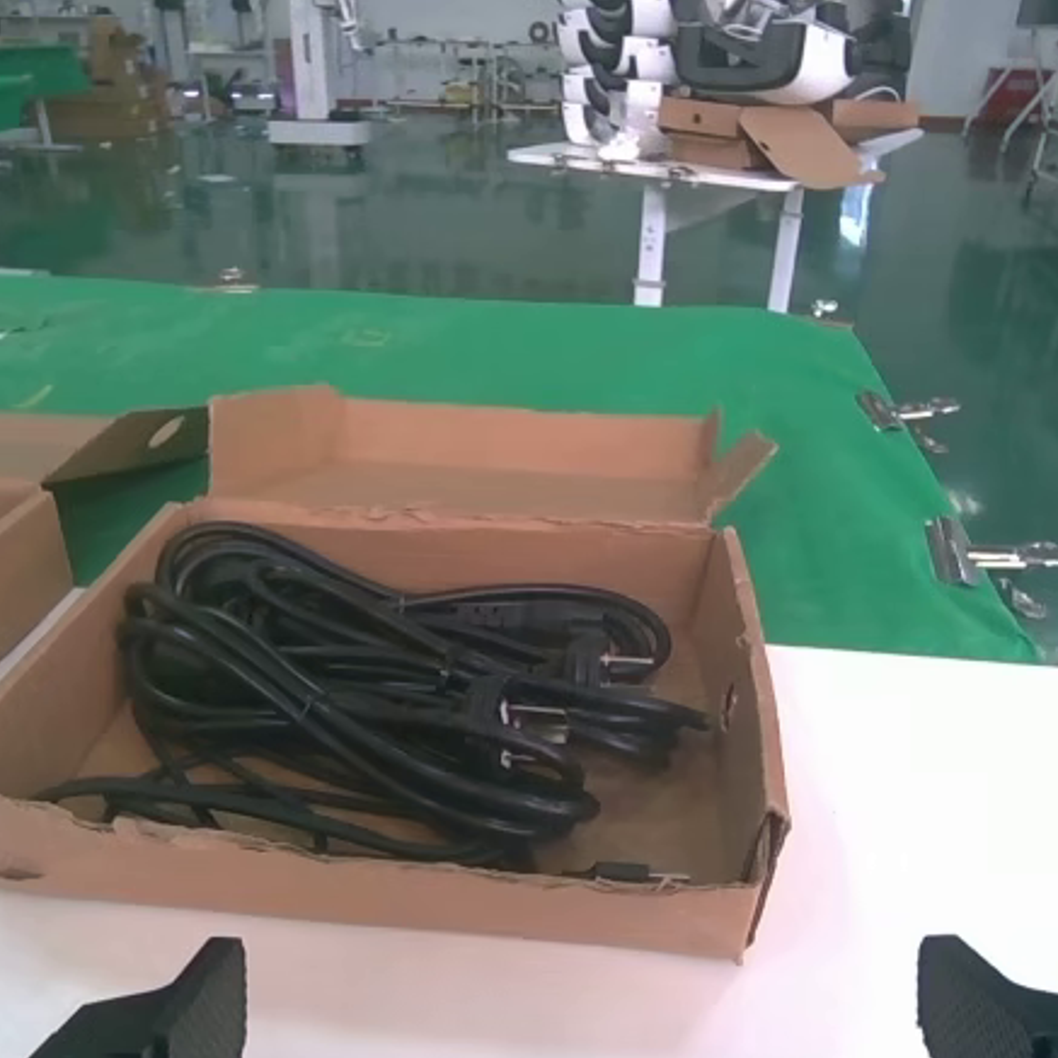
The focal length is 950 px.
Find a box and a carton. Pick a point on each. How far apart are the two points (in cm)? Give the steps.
Box: at (514, 529), depth: about 40.9 cm
Carton: at (795, 141), depth: about 158.6 cm
Gap in the image plane: about 85.2 cm
Depth gap = 158.6 - 40.9 = 117.7 cm
Straight-line distance = sqrt(gap in the image plane^2 + depth gap^2) = sqrt(85.2^2 + 117.7^2) = 145.3 cm
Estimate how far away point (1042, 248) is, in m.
3.889
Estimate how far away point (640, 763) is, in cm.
34.2
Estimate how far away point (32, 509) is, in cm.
41.1
